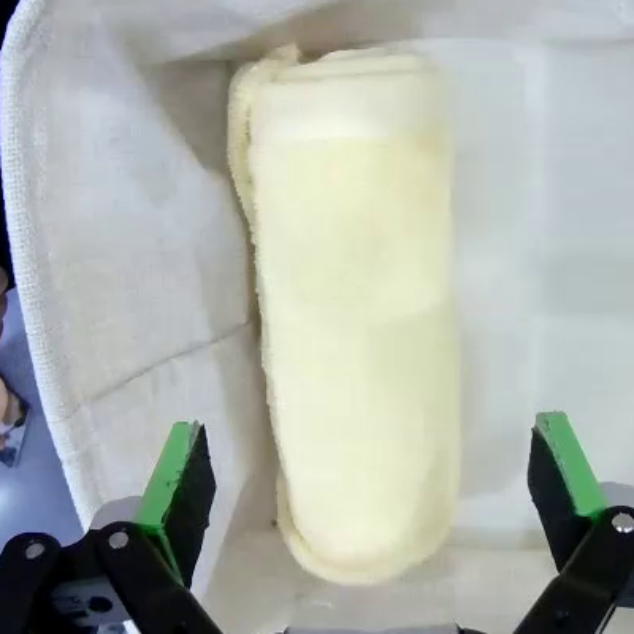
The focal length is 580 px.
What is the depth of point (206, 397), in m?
0.220
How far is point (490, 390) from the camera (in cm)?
25.8
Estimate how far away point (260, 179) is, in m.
0.187
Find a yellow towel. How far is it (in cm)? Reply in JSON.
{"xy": [339, 151], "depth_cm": 17.6}
